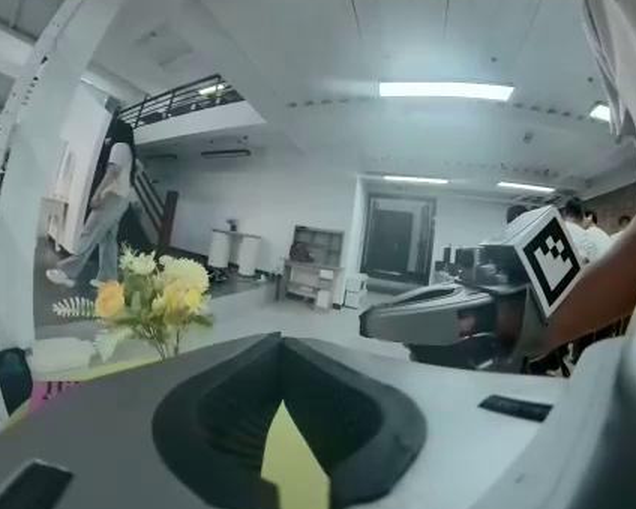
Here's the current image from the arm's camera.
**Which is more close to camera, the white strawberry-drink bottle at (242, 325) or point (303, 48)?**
There isn't a white strawberry-drink bottle in this view.

**i need the depth for point (435, 108)
Answer in cm.**
Point (435, 108) sits about 236 centimetres away.

**How much distance separates the camera from point (333, 119)? Answer in cm.**
It's about 298 centimetres away.

**The flowers at (153, 292) or point (396, 152), farther from camera?**
Point (396, 152) lies farther out.

